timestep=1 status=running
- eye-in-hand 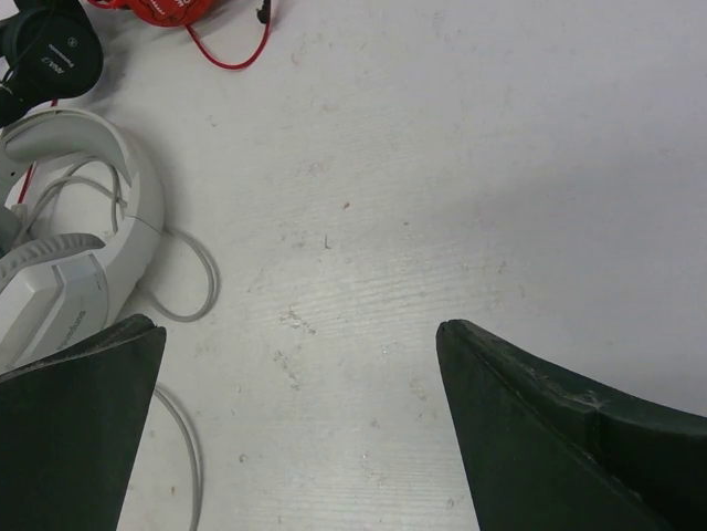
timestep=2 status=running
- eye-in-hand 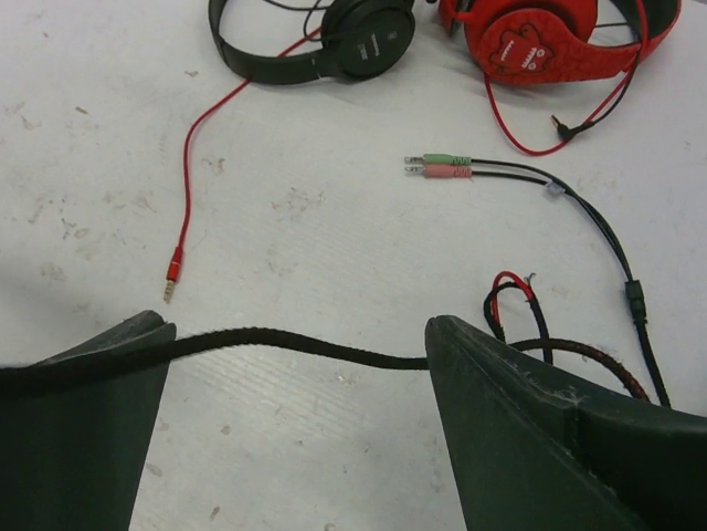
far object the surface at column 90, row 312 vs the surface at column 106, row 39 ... surface at column 106, row 39
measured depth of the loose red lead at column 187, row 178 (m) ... 0.340
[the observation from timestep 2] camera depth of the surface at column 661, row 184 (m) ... 0.369
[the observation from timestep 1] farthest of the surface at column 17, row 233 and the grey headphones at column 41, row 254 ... surface at column 17, row 233
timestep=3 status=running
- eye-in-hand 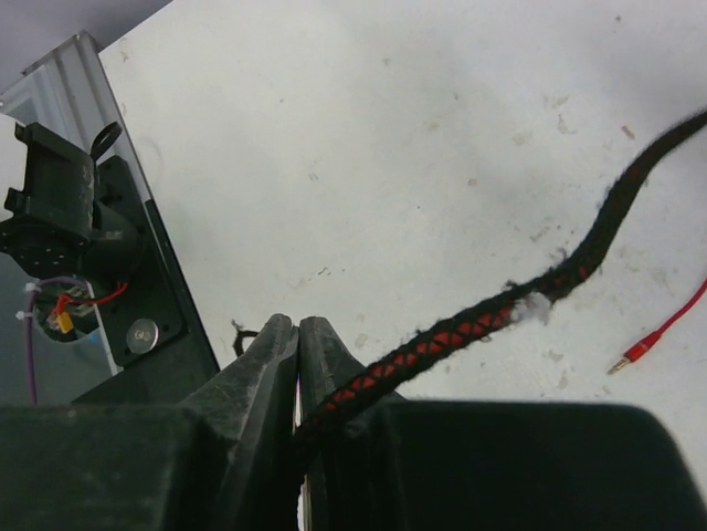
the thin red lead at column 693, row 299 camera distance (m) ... 0.315
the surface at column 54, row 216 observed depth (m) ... 0.288
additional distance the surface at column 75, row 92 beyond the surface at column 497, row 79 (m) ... 0.102
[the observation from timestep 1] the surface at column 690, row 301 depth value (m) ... 0.263
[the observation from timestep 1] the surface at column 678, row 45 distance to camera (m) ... 0.282
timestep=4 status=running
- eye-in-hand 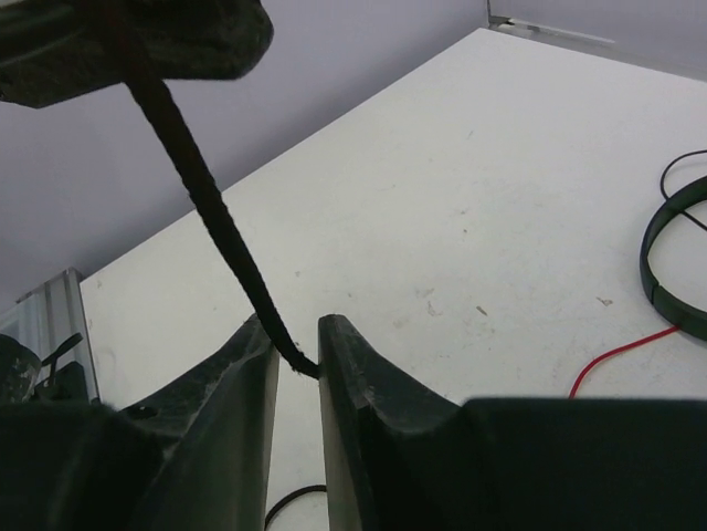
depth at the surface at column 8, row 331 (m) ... 0.586
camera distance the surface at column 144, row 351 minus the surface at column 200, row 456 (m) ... 0.448
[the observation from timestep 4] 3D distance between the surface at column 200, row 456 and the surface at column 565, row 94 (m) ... 0.633
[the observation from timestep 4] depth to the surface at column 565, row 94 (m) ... 0.584
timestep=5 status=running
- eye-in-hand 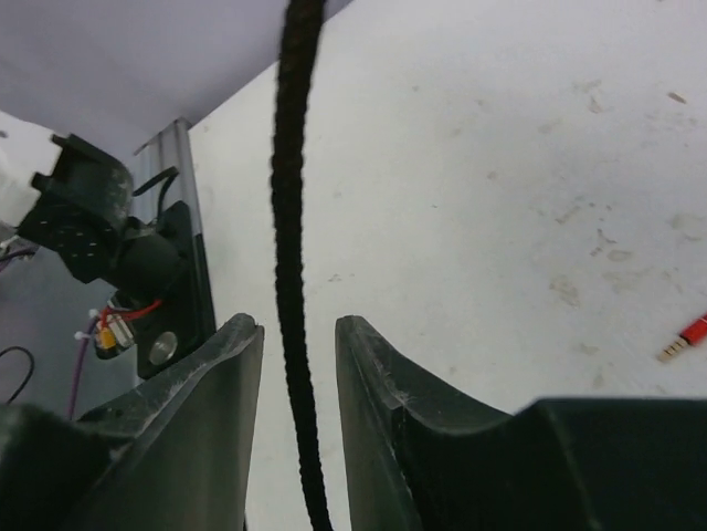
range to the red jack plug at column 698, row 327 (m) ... 0.230
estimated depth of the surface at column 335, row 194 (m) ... 0.405
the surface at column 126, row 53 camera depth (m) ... 0.563
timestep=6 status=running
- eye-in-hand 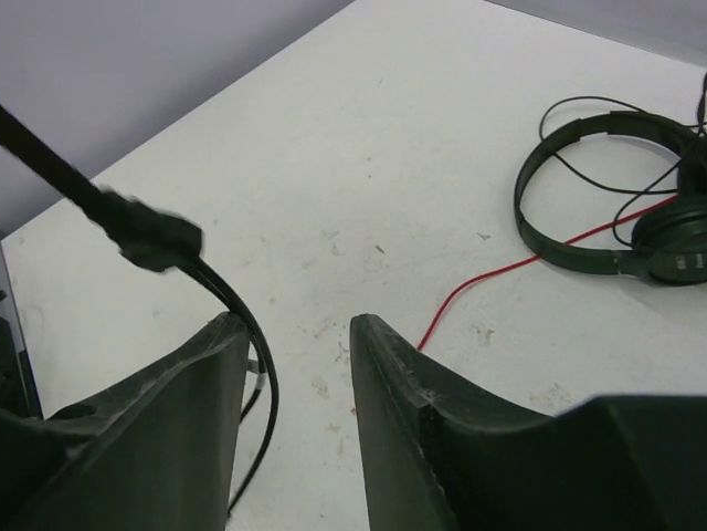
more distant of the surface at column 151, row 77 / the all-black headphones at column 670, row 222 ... surface at column 151, row 77
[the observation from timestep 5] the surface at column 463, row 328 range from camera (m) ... 0.286
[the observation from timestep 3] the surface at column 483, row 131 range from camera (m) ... 0.380
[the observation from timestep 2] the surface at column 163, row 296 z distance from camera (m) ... 0.302
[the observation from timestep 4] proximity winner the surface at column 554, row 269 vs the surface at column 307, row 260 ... surface at column 554, row 269
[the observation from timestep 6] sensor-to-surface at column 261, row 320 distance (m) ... 0.435
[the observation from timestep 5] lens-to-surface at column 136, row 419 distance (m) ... 0.064
